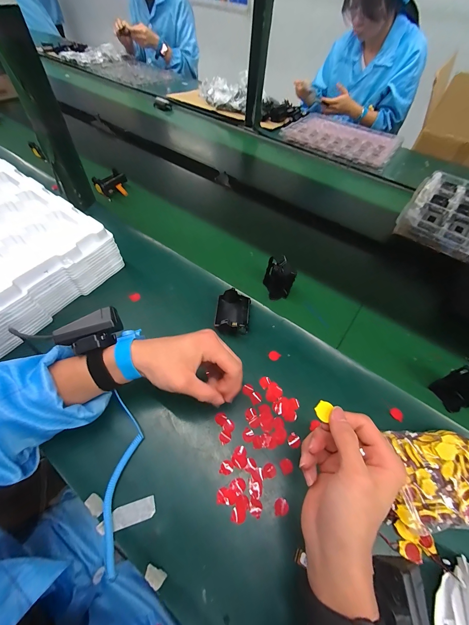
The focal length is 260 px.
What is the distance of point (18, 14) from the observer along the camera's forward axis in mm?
357

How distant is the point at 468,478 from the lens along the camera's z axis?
0.309 meters

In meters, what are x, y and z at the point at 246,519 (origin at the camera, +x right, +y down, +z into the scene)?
(0.014, 0.237, 0.293)

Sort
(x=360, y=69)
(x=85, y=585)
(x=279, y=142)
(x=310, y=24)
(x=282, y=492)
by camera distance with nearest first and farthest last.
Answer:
(x=282, y=492) → (x=85, y=585) → (x=279, y=142) → (x=360, y=69) → (x=310, y=24)

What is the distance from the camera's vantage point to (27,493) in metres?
0.627

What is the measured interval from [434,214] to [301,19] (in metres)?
1.551

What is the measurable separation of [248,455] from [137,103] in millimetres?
1482

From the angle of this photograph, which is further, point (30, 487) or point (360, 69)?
point (360, 69)

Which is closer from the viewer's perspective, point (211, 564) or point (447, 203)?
point (211, 564)

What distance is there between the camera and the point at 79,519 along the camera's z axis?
1.413ft

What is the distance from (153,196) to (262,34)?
0.555 metres

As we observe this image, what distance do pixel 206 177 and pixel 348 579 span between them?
0.813m

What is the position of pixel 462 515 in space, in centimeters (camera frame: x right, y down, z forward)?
(25.4, 22.5, 28.5)

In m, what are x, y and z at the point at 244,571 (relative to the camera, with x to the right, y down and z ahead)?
(0.010, 0.271, 0.269)

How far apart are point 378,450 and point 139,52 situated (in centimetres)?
204.0

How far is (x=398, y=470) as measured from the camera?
22.3 centimetres

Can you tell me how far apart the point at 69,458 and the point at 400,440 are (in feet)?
1.376

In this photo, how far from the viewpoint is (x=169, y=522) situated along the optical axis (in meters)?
0.289

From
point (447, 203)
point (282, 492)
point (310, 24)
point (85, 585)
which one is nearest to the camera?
point (282, 492)

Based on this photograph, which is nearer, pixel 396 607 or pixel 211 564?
pixel 396 607

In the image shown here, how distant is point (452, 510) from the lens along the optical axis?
0.942 ft

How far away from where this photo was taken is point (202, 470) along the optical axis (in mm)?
321

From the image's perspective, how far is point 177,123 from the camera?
102.7 centimetres
